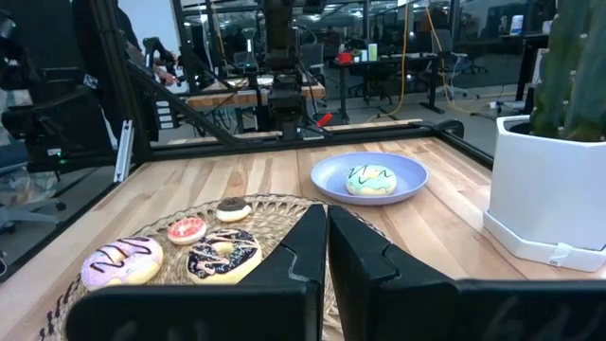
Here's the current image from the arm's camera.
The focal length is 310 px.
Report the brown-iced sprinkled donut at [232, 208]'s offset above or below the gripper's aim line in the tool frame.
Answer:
Down by 6.2 in
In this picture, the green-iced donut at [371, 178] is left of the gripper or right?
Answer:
Right
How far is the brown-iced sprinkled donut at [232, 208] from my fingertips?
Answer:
~14.1 in
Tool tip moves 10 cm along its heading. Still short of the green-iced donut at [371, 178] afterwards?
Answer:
Yes
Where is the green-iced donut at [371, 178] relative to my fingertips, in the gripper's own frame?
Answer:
Right by 4.0 in, down by 5.2 in, forward by 14.1 in
